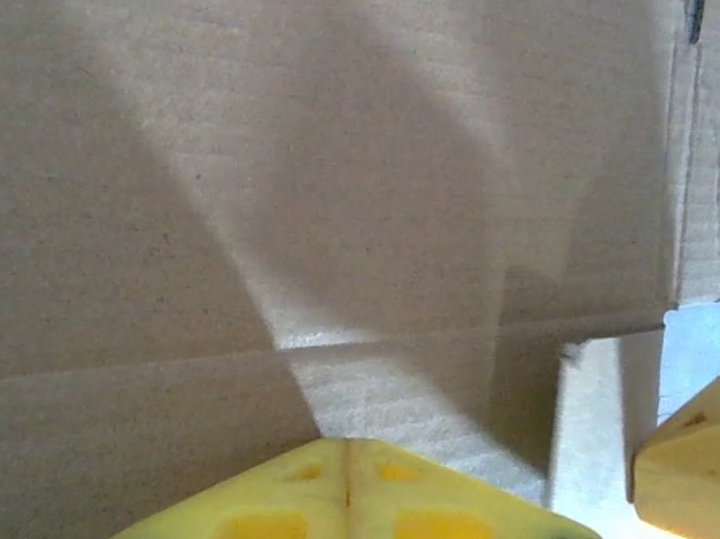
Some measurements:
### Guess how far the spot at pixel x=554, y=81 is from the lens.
Approx. 4.3 in.

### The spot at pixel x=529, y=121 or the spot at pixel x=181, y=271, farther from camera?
The spot at pixel x=529, y=121.

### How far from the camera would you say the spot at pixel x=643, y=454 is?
Approx. 4.8 in.

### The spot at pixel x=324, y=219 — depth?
Approx. 3.5 in.

